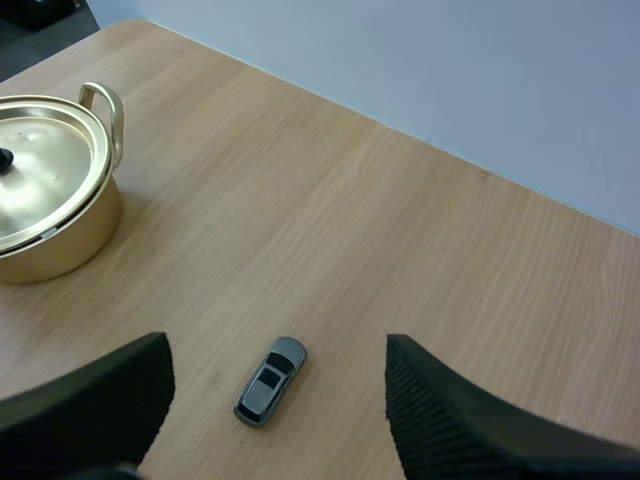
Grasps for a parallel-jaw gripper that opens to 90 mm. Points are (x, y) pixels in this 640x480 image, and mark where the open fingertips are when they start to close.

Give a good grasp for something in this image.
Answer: [[246, 367], [300, 398]]

